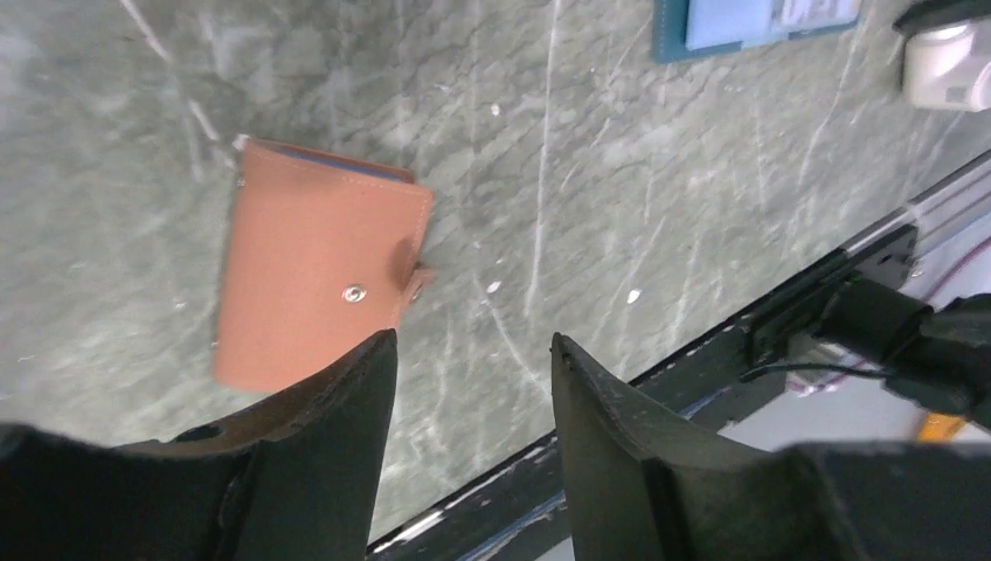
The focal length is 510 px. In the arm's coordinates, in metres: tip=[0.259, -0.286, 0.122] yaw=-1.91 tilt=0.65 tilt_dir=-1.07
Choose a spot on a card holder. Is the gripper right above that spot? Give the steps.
Card holder: pixel (325, 274)
Going straight down, the gripper lands at: (391, 249)
Gap right in the image ≈ -0.028 m
Gap up in the image ≈ -0.007 m
Image right, in the arm's axes = (cos(yaw), sin(yaw)) = (cos(-1.91), sin(-1.91)) = (-0.333, -0.943)
Image up, in the arm's axes = (-sin(yaw), cos(yaw)) = (0.943, -0.333)
Move = gap right · image right + gap up · image up = -0.028 · (-0.333, -0.943) + (-0.007) · (0.943, -0.333) = (0.003, 0.029) m
Target = tip + move = (0.259, -0.286) + (0.003, 0.029) = (0.262, -0.257) m
Distance to move = √(0.003² + 0.029²) = 0.029 m
Lined up (within 0.02 m)? 0.029 ≥ 0.02, so no
